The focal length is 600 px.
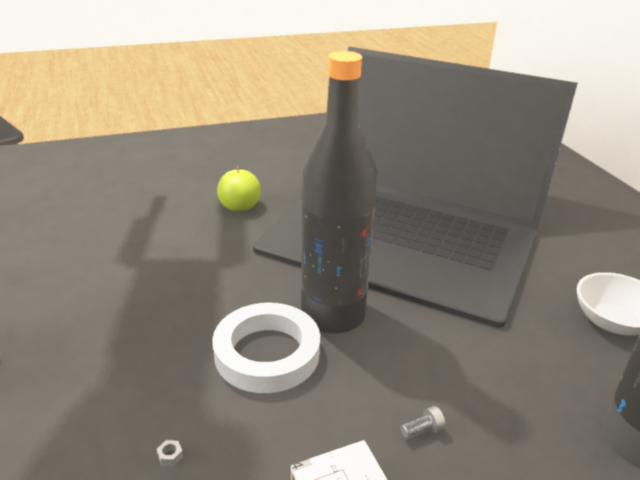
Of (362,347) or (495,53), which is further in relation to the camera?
(495,53)

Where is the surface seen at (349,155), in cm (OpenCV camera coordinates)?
(2.8, -8.0, 57.4)

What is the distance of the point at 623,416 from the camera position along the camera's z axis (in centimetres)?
53.8

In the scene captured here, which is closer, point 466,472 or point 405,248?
point 466,472

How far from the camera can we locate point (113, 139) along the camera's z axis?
1.104 metres

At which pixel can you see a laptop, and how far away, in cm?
[450, 180], 89.3 cm

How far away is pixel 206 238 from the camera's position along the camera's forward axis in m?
0.837

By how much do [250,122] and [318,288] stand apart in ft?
2.034

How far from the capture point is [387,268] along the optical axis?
76.8 cm

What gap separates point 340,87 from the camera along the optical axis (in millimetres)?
549

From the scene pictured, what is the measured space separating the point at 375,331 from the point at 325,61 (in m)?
4.067

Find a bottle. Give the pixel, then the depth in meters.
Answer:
(338,207), 0.591 meters

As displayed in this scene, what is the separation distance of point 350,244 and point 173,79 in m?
3.764

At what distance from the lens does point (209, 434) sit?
561 millimetres

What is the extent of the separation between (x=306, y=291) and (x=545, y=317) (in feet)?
0.942

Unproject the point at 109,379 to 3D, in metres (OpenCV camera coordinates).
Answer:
(-0.215, 0.142, 0.615)

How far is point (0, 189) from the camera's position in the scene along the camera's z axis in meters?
0.939

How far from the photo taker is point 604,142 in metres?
1.039

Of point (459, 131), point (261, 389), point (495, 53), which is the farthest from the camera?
point (495, 53)
